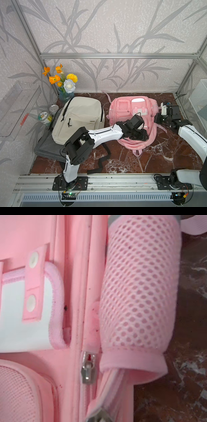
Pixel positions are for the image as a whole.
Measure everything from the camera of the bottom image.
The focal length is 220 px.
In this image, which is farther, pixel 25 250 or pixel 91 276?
pixel 25 250

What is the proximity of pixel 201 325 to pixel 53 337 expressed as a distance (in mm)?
157

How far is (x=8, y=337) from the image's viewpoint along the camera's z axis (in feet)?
0.57

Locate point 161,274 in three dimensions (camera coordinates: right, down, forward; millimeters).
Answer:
(28, -21, 113)

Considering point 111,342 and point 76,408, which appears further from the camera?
point 76,408

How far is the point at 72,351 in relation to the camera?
0.15 metres

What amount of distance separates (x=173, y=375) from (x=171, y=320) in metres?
0.13

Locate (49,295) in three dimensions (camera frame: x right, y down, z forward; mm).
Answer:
(-38, -15, 157)

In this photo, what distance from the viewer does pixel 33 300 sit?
6.42 inches

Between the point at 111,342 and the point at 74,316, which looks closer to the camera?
the point at 111,342

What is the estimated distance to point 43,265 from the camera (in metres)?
0.16

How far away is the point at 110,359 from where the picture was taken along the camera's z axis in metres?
0.10

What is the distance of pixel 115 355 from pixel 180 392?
150 millimetres

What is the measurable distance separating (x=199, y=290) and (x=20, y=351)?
189 millimetres

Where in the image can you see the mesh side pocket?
[137, 280]

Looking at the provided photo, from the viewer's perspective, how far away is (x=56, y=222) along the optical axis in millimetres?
162

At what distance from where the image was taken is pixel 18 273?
0.17 m

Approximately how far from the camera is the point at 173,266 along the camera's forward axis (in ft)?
0.39
